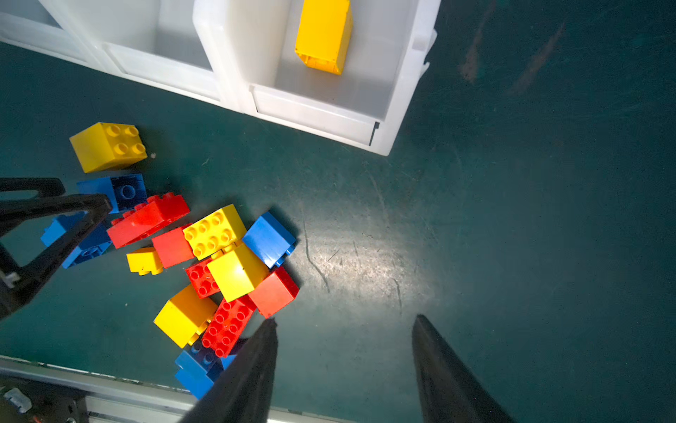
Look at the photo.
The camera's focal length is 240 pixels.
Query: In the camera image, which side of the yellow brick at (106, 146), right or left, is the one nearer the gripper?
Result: right
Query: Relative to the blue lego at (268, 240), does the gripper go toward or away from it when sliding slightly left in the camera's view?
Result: toward
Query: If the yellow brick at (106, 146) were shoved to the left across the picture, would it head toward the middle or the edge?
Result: the edge
